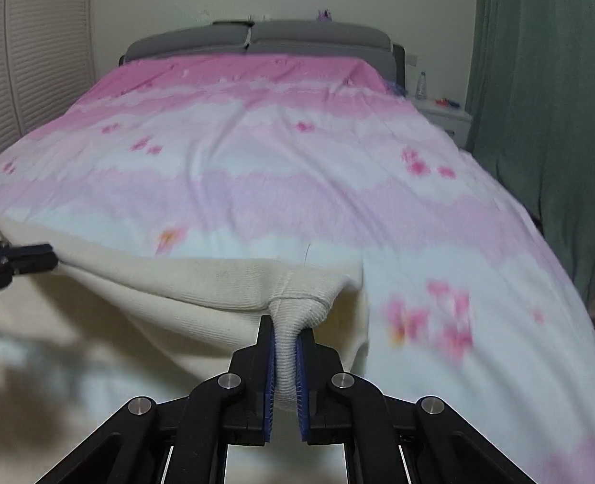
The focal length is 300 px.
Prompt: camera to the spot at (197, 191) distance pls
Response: 0.433 m.

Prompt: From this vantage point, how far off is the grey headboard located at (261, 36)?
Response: 1.488 m.

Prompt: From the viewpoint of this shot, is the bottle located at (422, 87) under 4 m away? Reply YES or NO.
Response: YES.

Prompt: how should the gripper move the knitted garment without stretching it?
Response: lift it slowly and don't tug

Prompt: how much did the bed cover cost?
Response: can't tell from a photo

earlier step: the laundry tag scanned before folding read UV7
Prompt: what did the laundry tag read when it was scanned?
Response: UV7

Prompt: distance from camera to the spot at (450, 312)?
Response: 0.262 m.

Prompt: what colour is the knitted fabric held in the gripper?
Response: cream, or off-white

